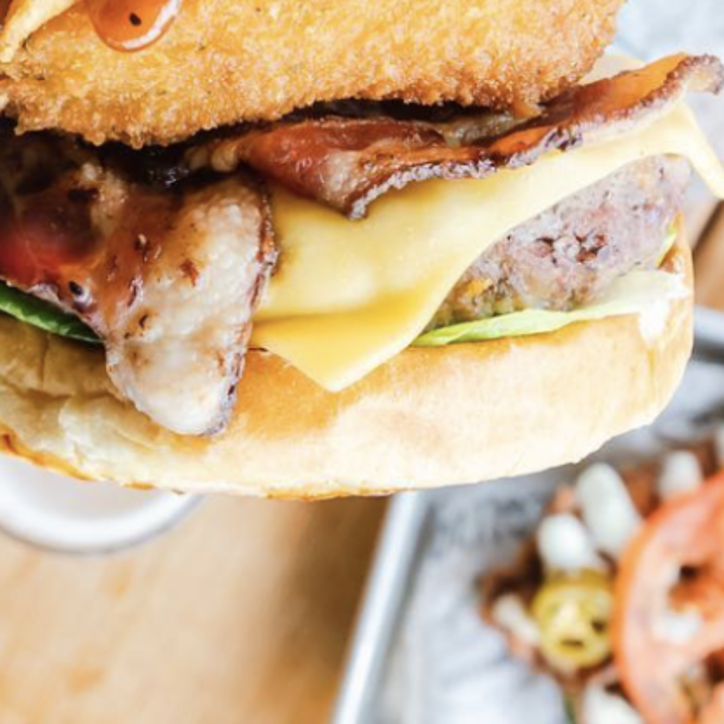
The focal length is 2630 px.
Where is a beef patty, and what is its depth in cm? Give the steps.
Location: (575, 244)
Edges: (435, 324), (690, 178)
Size in pixels = √((690 − 435)² + (324 − 178)²) = 294 px
Real size ≈ 4.8 cm
Distance from the camera = focal length × real size ÷ size in pixels = 2630 × 4.8 ÷ 294 = 42.9 cm
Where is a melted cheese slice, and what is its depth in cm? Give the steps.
Location: (425, 248)
Edges: (251, 336), (697, 124)
Size in pixels = √((697 − 251)² + (336 − 124)²) = 494 px
Real size ≈ 7.7 cm
Distance from the camera = focal length × real size ÷ size in pixels = 2630 × 7.7 ÷ 494 = 41.0 cm
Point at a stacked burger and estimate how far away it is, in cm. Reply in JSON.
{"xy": [310, 2], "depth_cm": 39.0}
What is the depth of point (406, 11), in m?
0.40
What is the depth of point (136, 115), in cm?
40.4
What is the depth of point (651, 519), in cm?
63.6
